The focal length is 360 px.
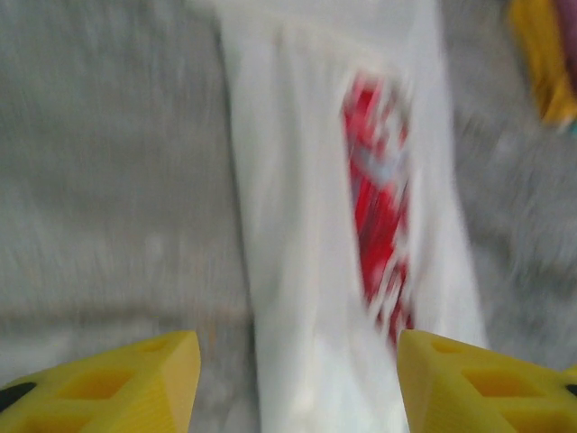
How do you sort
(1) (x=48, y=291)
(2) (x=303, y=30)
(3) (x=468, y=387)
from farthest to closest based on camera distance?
1. (2) (x=303, y=30)
2. (1) (x=48, y=291)
3. (3) (x=468, y=387)

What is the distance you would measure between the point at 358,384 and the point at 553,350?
0.272 meters

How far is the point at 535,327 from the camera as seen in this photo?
1.215 ft

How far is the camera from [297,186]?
0.268m

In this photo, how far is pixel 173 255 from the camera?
0.221 m

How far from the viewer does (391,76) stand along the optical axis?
0.319 meters

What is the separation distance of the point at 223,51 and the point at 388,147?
16.4cm

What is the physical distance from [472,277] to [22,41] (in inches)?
15.69

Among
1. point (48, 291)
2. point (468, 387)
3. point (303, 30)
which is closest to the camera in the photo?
point (468, 387)

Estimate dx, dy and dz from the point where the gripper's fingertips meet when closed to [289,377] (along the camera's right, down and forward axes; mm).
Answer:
(-3, 70, 137)

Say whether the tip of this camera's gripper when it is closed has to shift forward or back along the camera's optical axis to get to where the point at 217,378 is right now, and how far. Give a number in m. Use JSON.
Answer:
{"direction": "forward", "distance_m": 0.124}

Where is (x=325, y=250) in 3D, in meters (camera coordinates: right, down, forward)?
(0.024, 0.025, 0.267)

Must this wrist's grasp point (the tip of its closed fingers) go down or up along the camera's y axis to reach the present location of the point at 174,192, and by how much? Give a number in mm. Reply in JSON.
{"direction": "up", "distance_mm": 51}

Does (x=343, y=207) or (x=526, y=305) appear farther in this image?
(x=526, y=305)

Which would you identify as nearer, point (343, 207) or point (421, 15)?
point (343, 207)

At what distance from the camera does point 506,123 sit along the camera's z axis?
0.430 m

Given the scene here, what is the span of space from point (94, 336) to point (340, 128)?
0.758 ft

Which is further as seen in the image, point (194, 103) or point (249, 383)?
point (194, 103)

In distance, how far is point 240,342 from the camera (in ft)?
0.749

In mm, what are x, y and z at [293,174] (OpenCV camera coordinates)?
(0, -32, 270)

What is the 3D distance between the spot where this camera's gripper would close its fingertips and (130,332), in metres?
0.148

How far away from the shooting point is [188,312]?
0.218 meters

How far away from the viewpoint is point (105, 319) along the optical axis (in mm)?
197

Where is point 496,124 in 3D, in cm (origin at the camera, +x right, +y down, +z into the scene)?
(24.4, -11.2, 42.1)

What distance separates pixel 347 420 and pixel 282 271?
0.353ft

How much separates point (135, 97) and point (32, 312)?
14.2 centimetres

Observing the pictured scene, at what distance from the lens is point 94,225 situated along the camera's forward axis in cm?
20.5
